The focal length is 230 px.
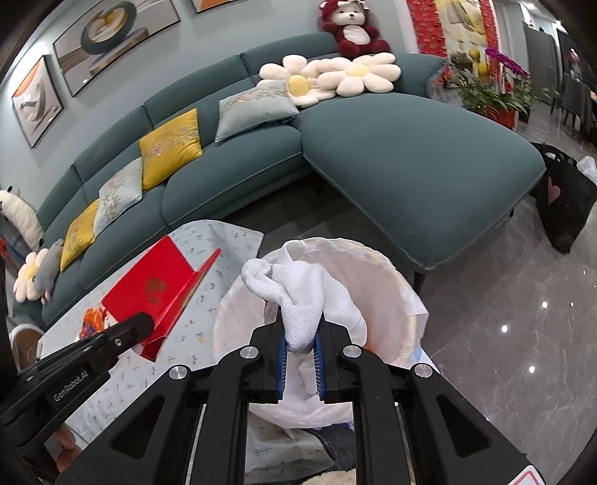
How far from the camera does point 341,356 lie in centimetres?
7.4

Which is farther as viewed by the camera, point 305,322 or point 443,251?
point 443,251

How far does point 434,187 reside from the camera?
441 mm

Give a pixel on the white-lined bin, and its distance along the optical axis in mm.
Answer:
(384, 284), 289 mm

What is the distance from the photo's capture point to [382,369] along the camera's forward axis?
6.6 cm

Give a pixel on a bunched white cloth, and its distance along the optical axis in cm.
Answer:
(302, 295), 10.5 cm

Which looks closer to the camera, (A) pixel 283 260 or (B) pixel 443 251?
(A) pixel 283 260

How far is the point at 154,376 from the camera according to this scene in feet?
0.91

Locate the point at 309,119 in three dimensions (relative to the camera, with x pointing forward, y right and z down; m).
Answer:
(0.914, 0.040, -0.585)

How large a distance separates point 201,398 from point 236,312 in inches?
9.95

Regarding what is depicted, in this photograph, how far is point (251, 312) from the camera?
334mm

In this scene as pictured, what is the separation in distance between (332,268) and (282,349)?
27.7 centimetres

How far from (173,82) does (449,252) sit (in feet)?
5.71

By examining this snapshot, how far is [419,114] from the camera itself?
0.66m

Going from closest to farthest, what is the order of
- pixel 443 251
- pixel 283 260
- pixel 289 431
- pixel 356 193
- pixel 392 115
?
1. pixel 283 260
2. pixel 289 431
3. pixel 443 251
4. pixel 356 193
5. pixel 392 115

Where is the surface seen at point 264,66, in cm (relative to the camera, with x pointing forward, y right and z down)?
(108.4, -22.0, -113.5)

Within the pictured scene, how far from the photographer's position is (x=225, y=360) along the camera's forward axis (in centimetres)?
7.2

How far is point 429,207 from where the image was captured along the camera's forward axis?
42.5 centimetres

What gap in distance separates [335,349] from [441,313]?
704 millimetres
